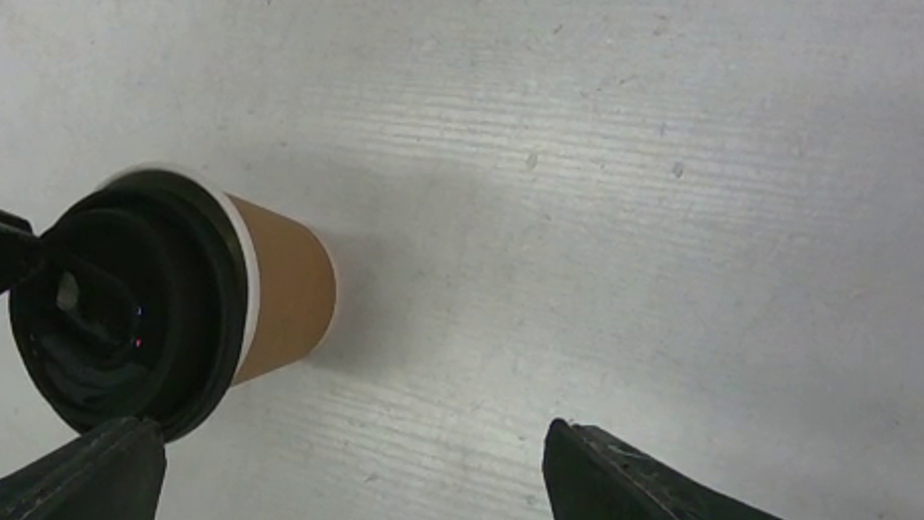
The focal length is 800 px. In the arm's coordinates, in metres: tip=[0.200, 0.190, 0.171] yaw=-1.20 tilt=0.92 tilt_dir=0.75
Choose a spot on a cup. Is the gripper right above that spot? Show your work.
Cup: at (178, 291)
Where the gripper would land: (541, 330)
Gap right in the picture ≈ -0.087 m
Gap up in the picture ≈ 0.018 m
Picture right, in the arm's axes = (cos(yaw), sin(yaw)) = (cos(-1.20), sin(-1.20)) = (0.362, -0.932)
Picture up, in the arm's axes = (-sin(yaw), cos(yaw)) = (0.932, 0.362)
Move = gap right · picture right + gap up · picture up = -0.087 · (0.362, -0.932) + 0.018 · (0.932, 0.362) = (-0.015, 0.088) m
New position = tip + move = (0.200, 0.190) + (-0.015, 0.088) = (0.185, 0.278) m
Length of the move = √((-0.015)² + 0.088²) = 0.089 m
Lined up (within 0.02 m)? 0.089 ≥ 0.02, so no
